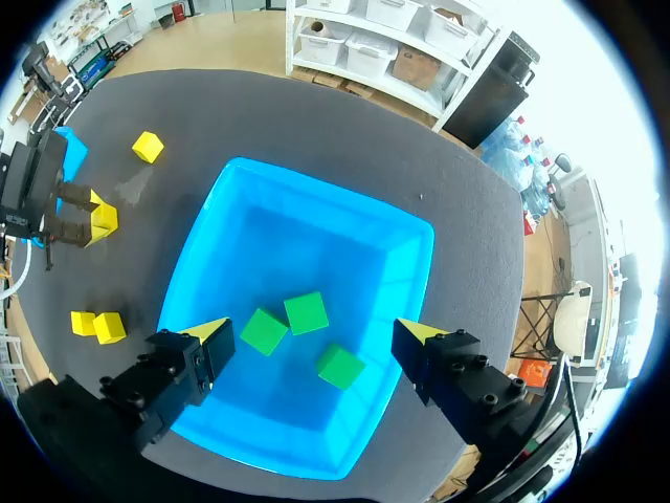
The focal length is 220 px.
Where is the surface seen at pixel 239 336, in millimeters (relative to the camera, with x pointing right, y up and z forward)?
(-77, -86, 183)

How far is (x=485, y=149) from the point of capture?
114.6 centimetres

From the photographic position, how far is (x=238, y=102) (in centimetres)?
25.4

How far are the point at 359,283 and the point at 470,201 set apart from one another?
0.650ft

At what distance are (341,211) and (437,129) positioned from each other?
1478 mm

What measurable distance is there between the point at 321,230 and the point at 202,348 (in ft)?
0.52

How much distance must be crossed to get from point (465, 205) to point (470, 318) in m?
0.14

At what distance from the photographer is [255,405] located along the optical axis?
169mm

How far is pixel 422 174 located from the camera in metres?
0.25

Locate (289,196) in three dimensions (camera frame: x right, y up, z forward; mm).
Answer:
(-25, 38, 170)

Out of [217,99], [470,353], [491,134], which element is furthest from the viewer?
[491,134]

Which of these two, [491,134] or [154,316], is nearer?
[154,316]

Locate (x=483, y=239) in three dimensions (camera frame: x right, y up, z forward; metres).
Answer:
(0.215, 0.007, 0.239)

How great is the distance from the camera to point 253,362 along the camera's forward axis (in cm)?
17.9

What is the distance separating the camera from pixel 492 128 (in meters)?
0.96

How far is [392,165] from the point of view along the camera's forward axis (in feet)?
0.81

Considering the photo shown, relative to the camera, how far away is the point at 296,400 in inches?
6.84

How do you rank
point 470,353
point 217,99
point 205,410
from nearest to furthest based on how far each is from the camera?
point 470,353, point 205,410, point 217,99

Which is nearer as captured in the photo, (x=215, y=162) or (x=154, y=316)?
(x=154, y=316)

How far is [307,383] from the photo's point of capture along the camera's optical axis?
179 mm

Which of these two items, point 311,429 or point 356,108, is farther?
point 356,108

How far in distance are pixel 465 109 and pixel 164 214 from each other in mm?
1526

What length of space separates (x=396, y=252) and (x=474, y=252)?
5.12 inches
